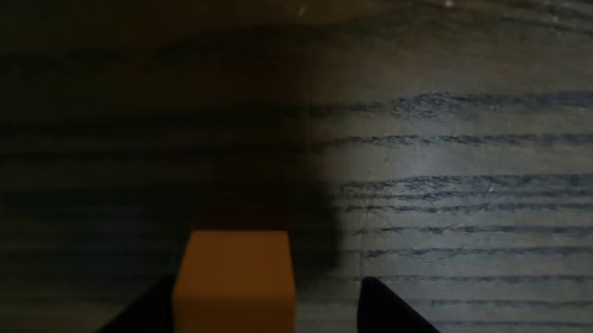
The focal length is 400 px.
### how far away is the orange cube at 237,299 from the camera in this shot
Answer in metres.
0.079 m.

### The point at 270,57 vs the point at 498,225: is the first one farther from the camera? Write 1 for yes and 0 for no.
0

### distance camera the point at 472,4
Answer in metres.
0.091 m, roughly.

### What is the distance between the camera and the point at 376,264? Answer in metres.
Maybe 0.113 m.

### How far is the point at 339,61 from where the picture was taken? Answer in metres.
I'd estimate 0.093 m.

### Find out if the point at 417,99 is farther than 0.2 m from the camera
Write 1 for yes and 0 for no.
0

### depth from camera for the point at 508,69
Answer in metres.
Depth: 0.097 m.

